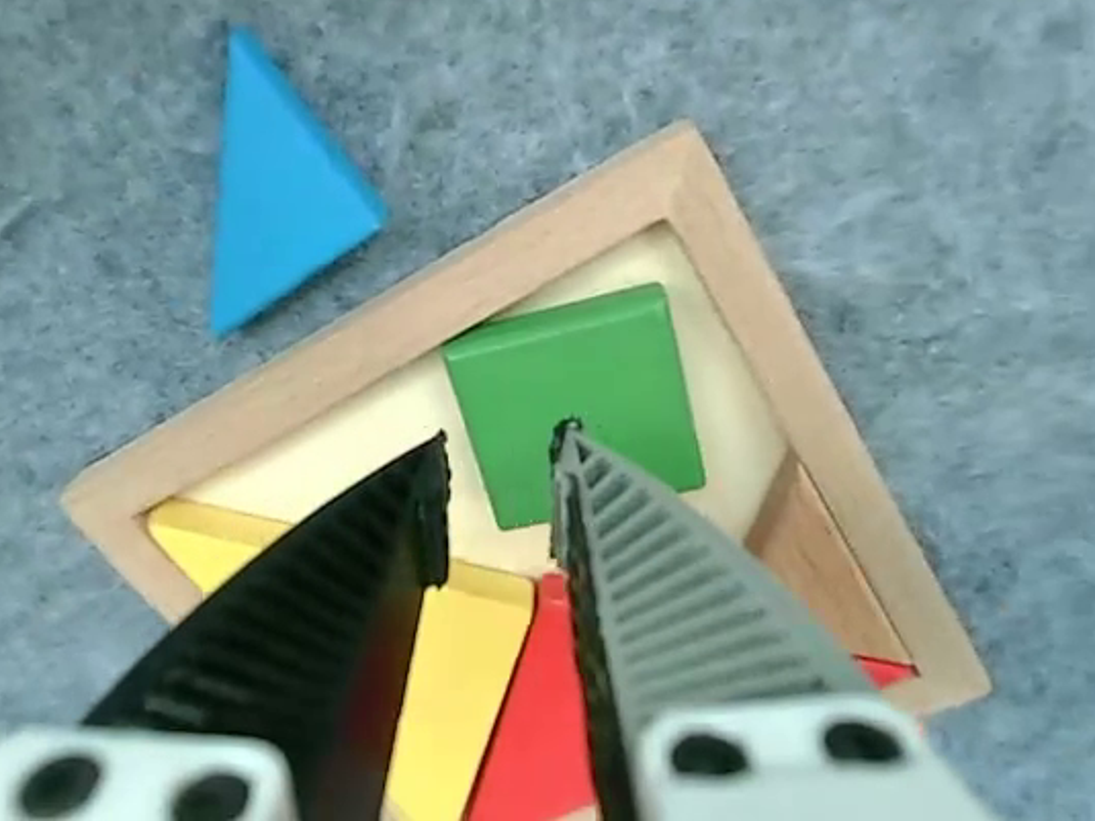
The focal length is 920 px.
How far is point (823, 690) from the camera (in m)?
0.082
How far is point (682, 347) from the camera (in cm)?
14.9
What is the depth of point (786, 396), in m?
0.148
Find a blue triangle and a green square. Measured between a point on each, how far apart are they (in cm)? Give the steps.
Blue triangle: at (295, 207), depth ≈ 13.5 cm
Green square: at (594, 361), depth ≈ 14.2 cm
Gap across the image ≈ 5.0 cm
Depth gap = 14.2 − 13.5 = 0.7 cm
Total distance = √(gap across the image² + depth gap²) = √(5.0² + 0.7²) = 5.0 cm
